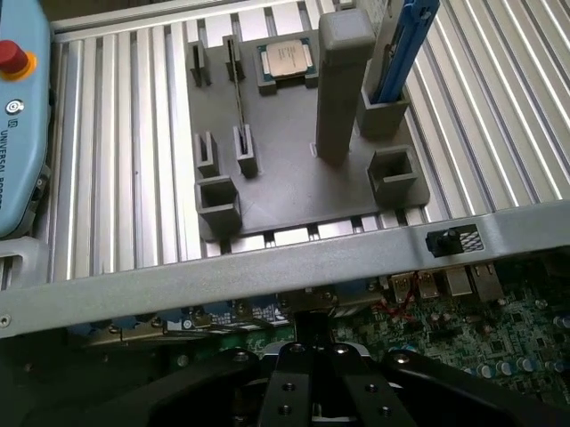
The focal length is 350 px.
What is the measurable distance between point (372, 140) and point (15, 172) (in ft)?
1.052

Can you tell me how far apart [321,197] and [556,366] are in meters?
0.211

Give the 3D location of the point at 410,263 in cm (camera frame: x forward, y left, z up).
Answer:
(12.5, -4.5, -1.7)

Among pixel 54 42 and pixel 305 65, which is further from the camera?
pixel 54 42

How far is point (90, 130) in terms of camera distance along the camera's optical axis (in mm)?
358

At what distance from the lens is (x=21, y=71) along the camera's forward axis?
335 millimetres

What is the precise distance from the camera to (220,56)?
37.3cm

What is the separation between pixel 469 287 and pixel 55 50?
19.11 inches

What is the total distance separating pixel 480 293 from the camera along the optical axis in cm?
23.5

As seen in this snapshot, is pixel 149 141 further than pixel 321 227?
Yes

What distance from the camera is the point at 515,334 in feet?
0.825

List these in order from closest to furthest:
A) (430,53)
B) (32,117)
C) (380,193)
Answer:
(380,193) < (32,117) < (430,53)

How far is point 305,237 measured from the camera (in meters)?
0.310

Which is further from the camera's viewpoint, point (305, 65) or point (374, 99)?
point (305, 65)

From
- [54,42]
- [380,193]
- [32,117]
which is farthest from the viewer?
[54,42]

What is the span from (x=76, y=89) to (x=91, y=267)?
0.204 m

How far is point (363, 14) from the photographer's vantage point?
202 mm

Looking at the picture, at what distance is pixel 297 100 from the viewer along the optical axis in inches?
13.81

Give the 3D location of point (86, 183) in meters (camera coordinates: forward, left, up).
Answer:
(0.337, 0.192, 0.033)

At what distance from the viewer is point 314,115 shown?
0.344 metres

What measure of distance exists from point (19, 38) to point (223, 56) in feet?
0.663

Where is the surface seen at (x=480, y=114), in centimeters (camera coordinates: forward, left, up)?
(34.3, -19.4, 10.2)

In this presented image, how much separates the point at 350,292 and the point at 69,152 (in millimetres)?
327
